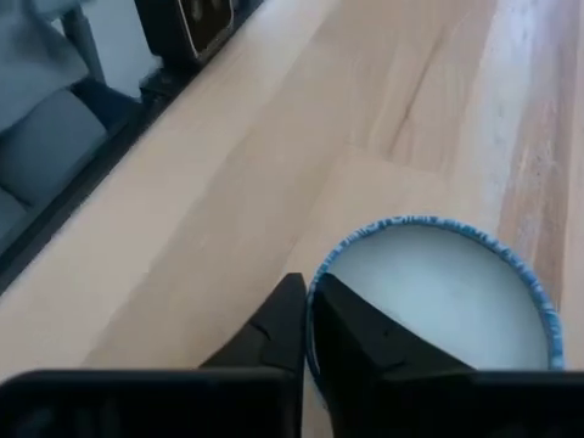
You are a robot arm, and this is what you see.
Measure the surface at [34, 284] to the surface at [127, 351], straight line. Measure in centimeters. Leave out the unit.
4.9
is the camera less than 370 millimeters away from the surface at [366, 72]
yes
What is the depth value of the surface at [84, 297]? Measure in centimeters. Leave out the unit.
14.2
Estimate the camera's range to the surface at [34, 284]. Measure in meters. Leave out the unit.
0.144
